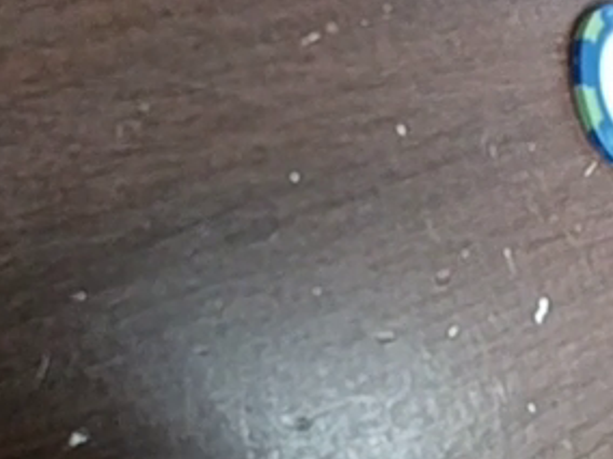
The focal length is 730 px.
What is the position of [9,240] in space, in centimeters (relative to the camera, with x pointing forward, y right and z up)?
(8.9, -3.9, -0.1)

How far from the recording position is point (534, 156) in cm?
13.8

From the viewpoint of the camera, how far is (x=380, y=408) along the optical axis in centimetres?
11.8

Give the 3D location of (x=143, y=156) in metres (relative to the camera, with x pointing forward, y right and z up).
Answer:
(0.099, -0.023, 0.010)

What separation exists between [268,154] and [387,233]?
25 mm

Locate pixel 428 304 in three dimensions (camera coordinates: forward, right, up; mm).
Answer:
(123, 21, -13)

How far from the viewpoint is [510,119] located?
0.443 feet

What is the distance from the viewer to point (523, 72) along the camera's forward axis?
0.452 ft

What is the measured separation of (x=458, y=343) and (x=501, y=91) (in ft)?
0.160

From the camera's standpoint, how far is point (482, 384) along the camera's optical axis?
0.130 meters

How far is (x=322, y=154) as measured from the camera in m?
0.114

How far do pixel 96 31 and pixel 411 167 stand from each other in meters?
0.056

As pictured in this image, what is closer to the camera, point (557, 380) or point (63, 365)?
point (63, 365)

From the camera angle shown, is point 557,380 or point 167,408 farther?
point 557,380

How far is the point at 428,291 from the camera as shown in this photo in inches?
4.86

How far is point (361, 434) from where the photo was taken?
0.380 ft

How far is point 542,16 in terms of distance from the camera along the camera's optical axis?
142 millimetres

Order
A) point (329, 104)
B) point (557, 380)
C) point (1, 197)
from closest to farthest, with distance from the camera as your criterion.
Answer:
point (1, 197)
point (329, 104)
point (557, 380)

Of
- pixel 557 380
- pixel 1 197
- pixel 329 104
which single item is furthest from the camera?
pixel 557 380

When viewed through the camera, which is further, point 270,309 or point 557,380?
point 557,380

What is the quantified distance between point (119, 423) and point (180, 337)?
15mm

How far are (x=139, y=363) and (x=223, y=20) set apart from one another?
51 mm

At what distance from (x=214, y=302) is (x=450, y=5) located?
7.0 cm
